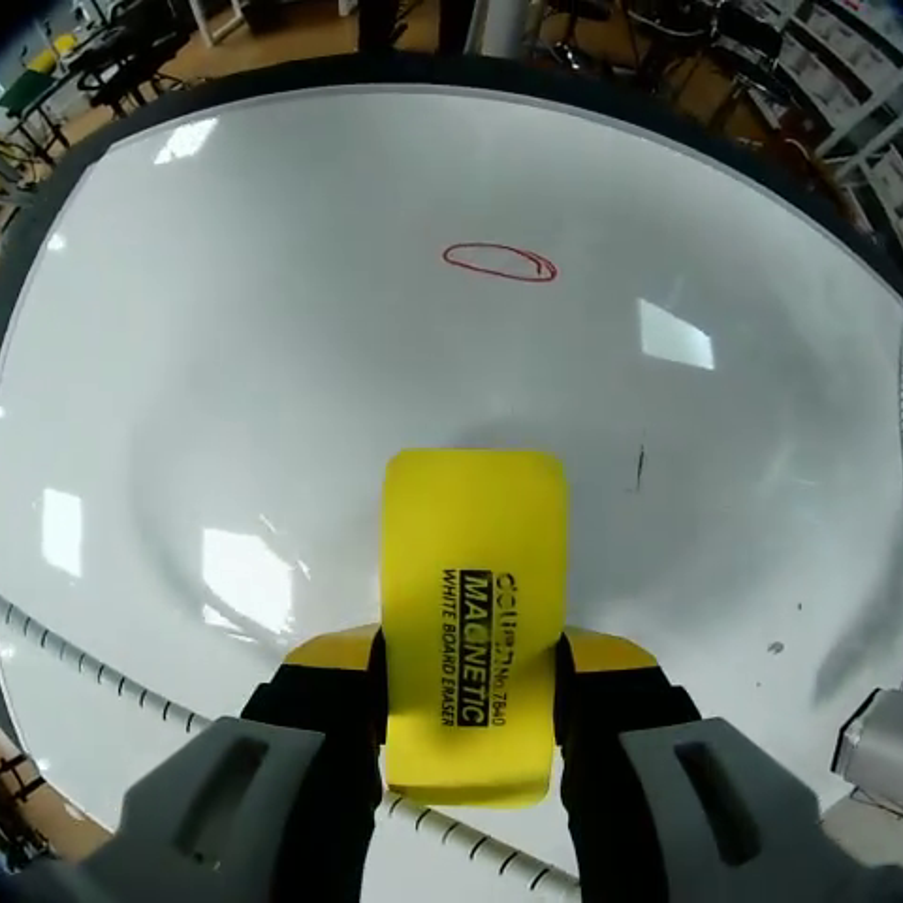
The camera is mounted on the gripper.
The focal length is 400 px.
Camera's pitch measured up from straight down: 8 deg
